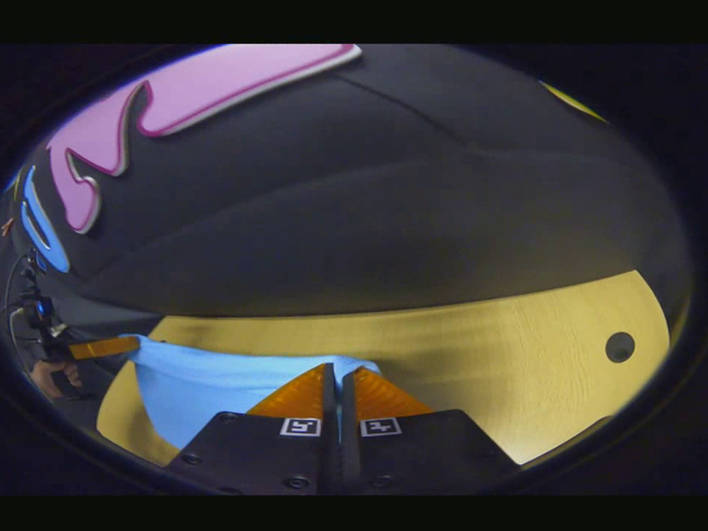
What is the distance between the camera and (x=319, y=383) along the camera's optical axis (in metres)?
0.107

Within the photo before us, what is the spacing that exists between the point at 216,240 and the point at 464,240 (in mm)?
234

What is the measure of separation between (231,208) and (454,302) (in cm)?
29.9

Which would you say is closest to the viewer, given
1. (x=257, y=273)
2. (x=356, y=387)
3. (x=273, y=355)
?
(x=356, y=387)

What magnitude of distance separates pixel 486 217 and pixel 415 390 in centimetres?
21.9

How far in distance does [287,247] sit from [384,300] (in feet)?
0.486

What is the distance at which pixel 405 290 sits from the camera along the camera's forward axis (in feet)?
0.893

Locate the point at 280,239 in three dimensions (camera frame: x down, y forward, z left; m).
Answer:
(-0.027, 0.201, 0.065)

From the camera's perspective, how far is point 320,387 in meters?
0.102

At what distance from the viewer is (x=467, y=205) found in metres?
0.166

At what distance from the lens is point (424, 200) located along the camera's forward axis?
6.54 inches

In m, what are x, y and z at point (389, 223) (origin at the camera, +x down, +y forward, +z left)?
(-0.039, 0.186, -0.029)

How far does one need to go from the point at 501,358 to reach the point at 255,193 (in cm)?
31.6

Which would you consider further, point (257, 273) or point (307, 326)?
point (307, 326)

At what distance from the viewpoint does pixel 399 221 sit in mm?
184

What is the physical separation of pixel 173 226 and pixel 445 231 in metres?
0.255

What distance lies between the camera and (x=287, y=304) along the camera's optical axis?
1.027 feet

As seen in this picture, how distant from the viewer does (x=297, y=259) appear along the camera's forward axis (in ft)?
0.736

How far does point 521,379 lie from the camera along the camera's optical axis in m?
0.186

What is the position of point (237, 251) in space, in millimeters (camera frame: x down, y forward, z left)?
(-17, 213, 115)

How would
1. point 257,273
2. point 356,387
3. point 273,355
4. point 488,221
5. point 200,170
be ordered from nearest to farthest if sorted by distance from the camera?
point 356,387, point 200,170, point 488,221, point 257,273, point 273,355

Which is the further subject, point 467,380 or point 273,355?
point 273,355
